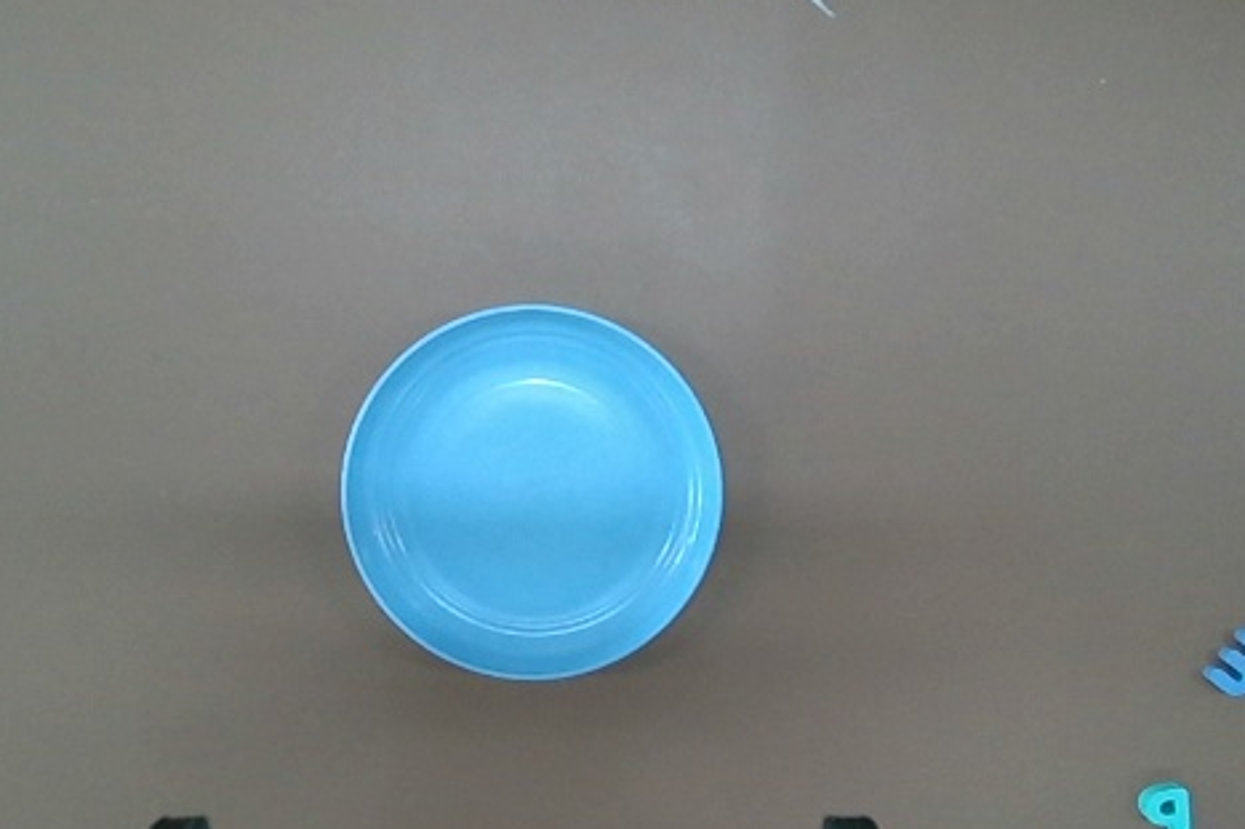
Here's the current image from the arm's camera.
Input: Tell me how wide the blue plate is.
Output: I'd put it at 0.196 metres.
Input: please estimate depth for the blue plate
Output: I'd estimate 0.551 metres.
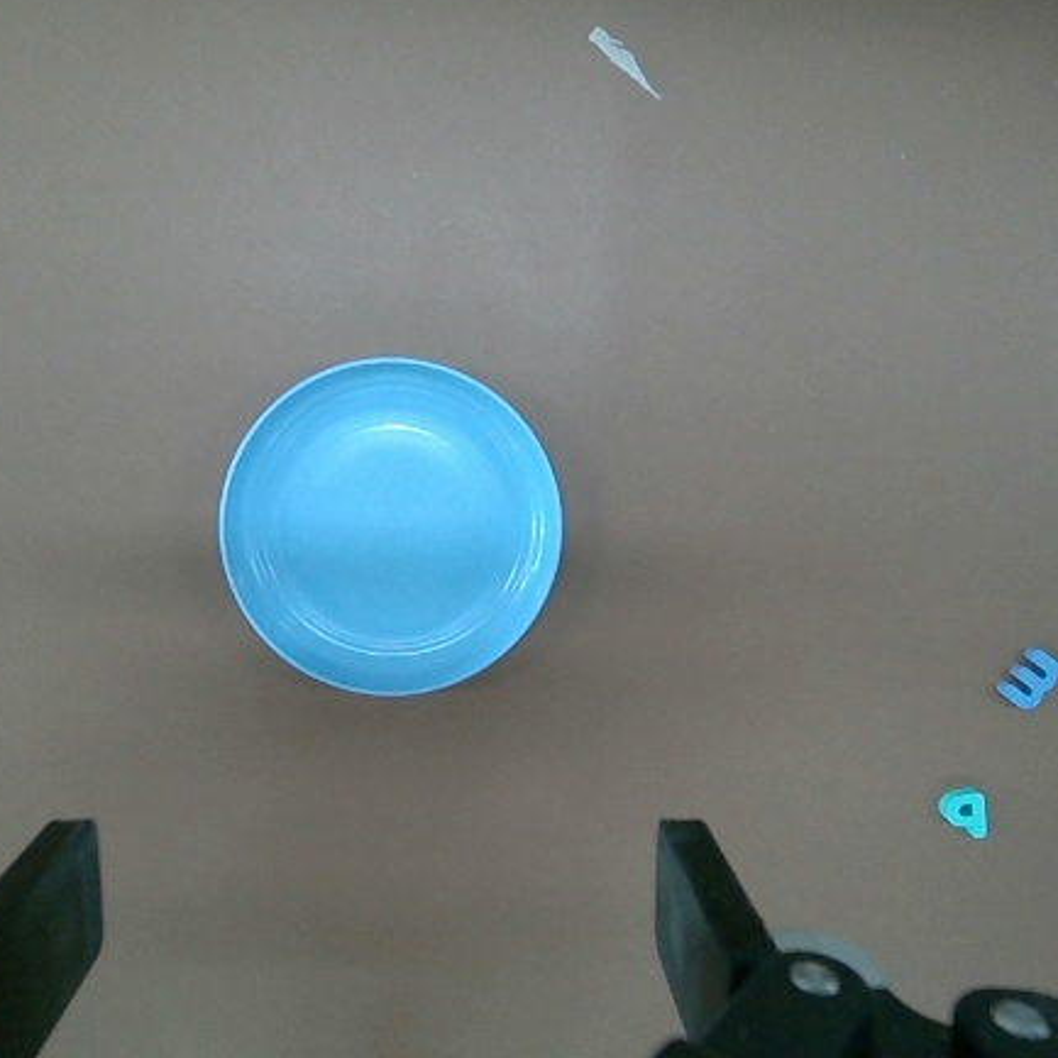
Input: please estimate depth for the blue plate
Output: I'd estimate 0.560 metres.
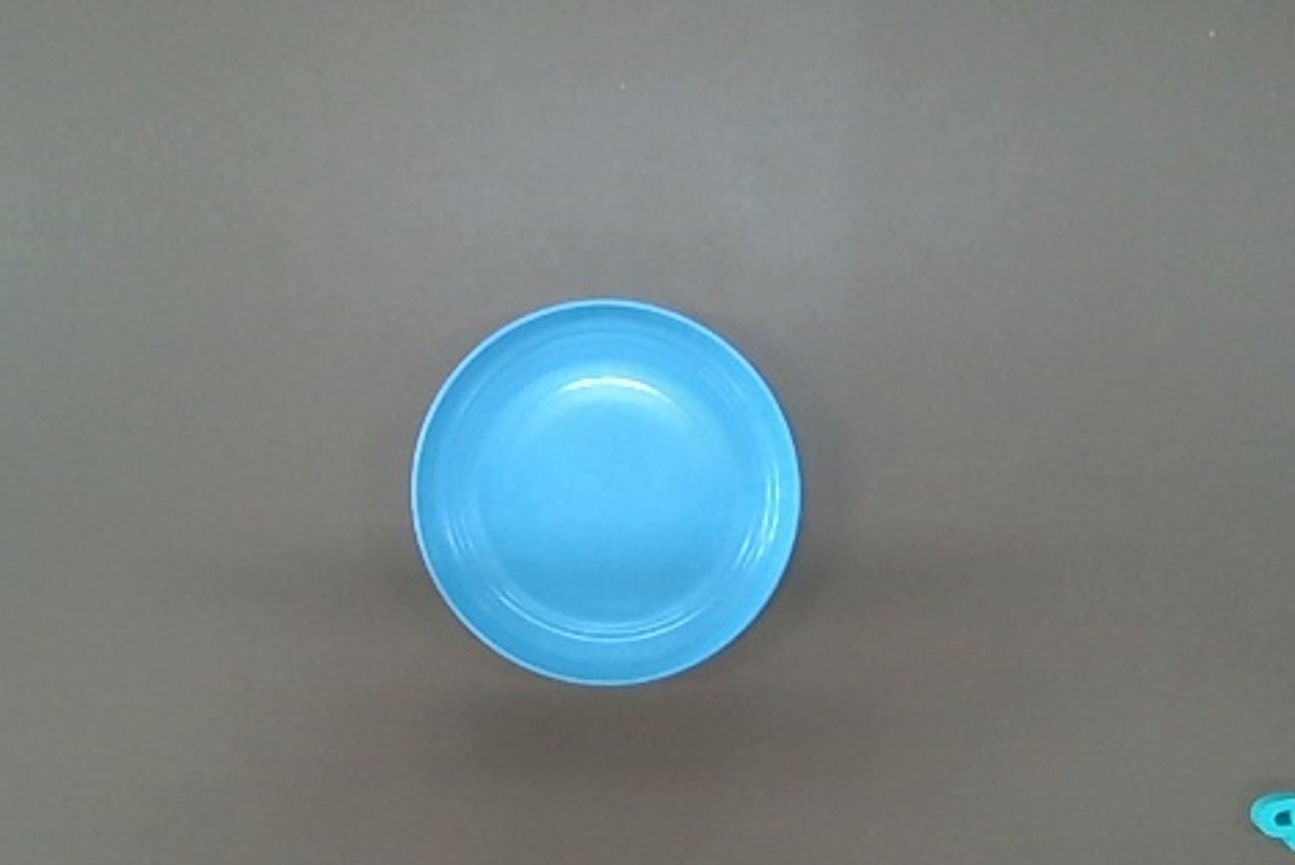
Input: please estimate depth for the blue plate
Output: I'd estimate 0.556 metres.
